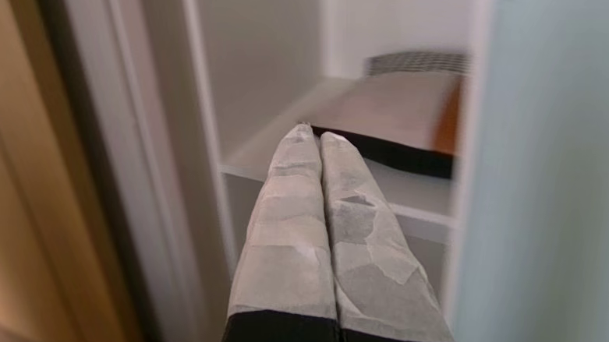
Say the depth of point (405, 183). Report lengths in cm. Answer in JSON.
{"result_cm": 85.6}
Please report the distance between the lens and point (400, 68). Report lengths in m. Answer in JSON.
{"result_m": 1.135}
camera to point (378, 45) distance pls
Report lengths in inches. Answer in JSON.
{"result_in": 45.1}
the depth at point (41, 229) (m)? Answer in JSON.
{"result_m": 1.072}
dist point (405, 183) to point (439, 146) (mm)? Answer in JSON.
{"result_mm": 110}
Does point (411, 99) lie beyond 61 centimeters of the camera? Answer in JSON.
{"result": true}
